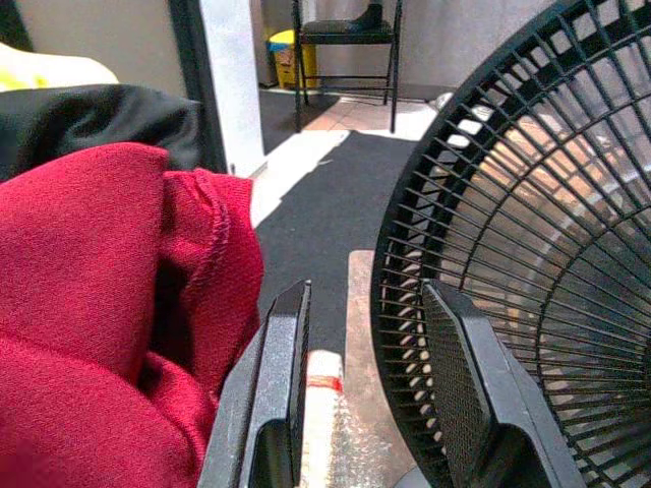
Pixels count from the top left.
- the surface at x=509, y=304 camera distance (metres): 0.185
- Euclidean distance the surface at x=509, y=304 to the surface at x=296, y=382 (metres): 0.143
- more distant: the surface at x=296, y=382 or the surface at x=514, y=168: surface at x=514, y=168
- the surface at x=564, y=53 z distance from camera (metres): 0.153
- sensor-to-surface at x=75, y=269 distance (metres): 0.089
- the surface at x=545, y=114 z-depth (metres): 0.166
- dist the surface at x=545, y=114 to the surface at x=576, y=193 (metres): 0.037
- the surface at x=576, y=193 camera depth (metres): 0.176
